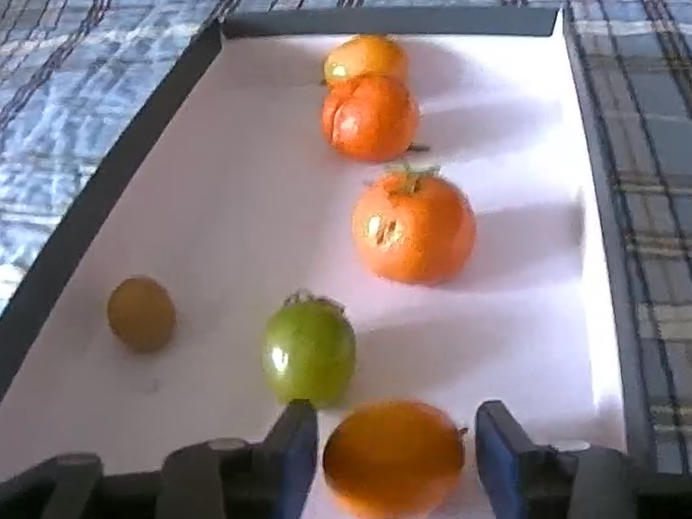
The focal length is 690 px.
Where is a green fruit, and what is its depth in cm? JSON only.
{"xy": [309, 337], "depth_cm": 18.4}
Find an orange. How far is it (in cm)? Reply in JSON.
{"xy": [392, 459], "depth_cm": 12.4}
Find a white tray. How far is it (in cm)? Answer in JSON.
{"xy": [236, 207], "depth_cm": 26.7}
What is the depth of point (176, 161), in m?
0.273
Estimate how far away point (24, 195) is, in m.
0.296
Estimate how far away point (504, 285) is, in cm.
22.7
